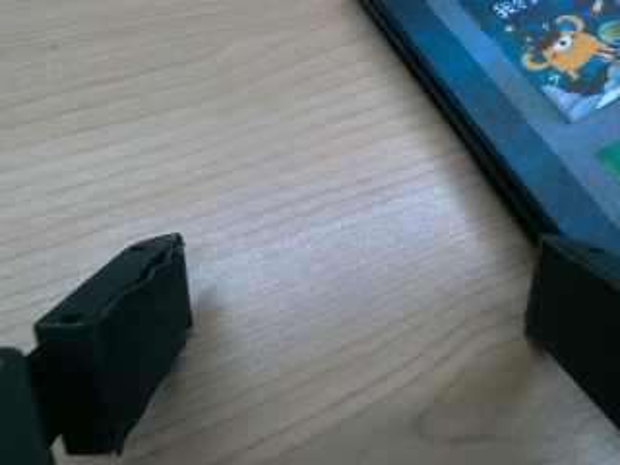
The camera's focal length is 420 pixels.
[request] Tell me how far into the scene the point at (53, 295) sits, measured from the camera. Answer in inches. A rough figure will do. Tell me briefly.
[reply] The depth of the point at (53, 295) is 4 in.
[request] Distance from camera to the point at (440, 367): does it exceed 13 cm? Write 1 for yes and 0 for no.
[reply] 0
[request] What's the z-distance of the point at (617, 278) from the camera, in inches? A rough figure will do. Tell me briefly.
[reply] Along the camera's viewing axis, the point at (617, 278) is 3 in out.
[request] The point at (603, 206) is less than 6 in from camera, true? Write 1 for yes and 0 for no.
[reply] 1
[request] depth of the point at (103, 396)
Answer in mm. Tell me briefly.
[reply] From where the picture was taken, the point at (103, 396) is about 62 mm away.
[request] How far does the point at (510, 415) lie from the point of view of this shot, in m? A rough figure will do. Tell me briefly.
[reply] Seen from the camera, the point at (510, 415) lies at a depth of 0.09 m.
